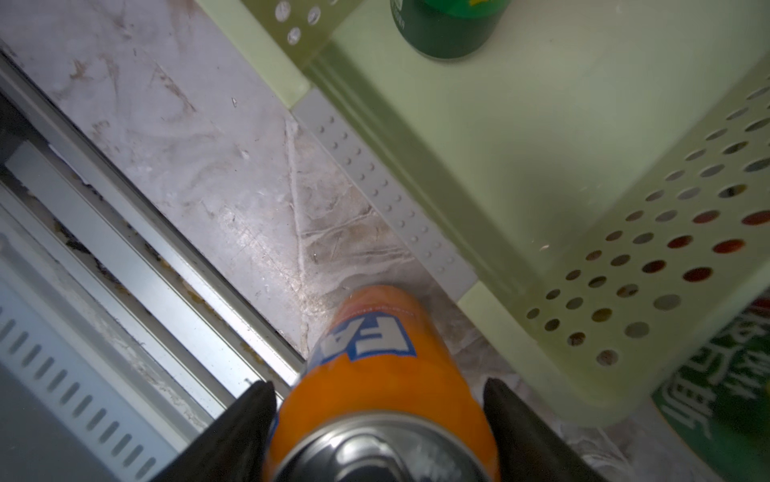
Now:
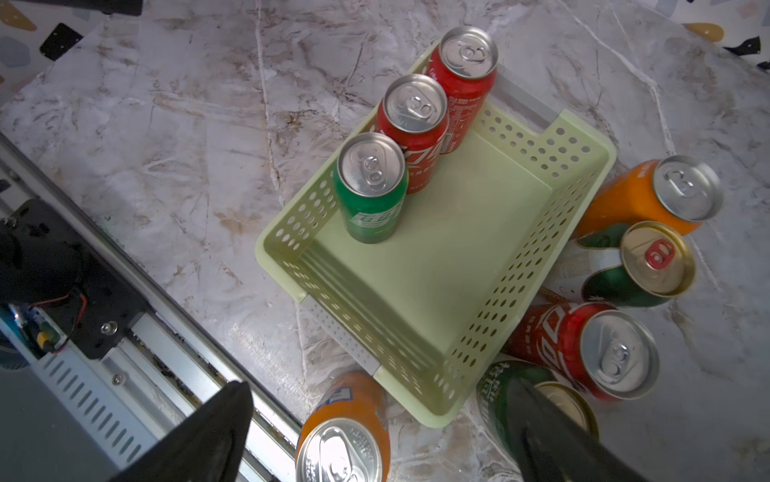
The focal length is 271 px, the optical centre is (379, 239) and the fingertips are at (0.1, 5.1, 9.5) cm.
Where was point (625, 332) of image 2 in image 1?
out of view
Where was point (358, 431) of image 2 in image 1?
[439, 456]
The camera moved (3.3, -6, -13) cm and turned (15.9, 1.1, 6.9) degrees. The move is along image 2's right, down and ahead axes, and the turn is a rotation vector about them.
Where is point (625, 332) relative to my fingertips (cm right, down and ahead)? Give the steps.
Match in image 1: out of view, so can't triangulate
Depth by eye ≈ 19.3 cm
Right of the camera ≈ 17.6 cm
Down from the camera ≈ 6.2 cm
Offset = (right, down, depth) − fingertips = (17.6, 6.2, 19.3) − (0.1, 5.1, 9.5) = (17.5, 1.1, 9.8) cm
Would the fingertips close on that exact spot? no
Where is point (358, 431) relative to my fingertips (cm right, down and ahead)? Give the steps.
Match in image 1: (439, 456)
Lens distortion: small
With the camera's turn undone = (439, 456) rotated by (-15.9, -1.1, -6.9) degrees = (492, 604)
Shift in y = 604 − 431 = 173 px
Pixels from centre = 604 − 239 = 365 px
Depth = (focal length × move down − pixels from centre × move ahead) / shift = (271 × (-6) − 365 × (-13)) / 173 = (-1626 − (-4745)) / 173 = 3119 / 173 = 18.0 cm
Right of the camera ≈ -1.4 cm
Down from the camera ≈ 11.9 cm
Offset = (right, down, depth) − fingertips = (-1.4, 11.9, 18.0) − (0.1, 5.1, 9.5) = (-1.5, 6.8, 8.5) cm
Would the fingertips close on that exact spot? no
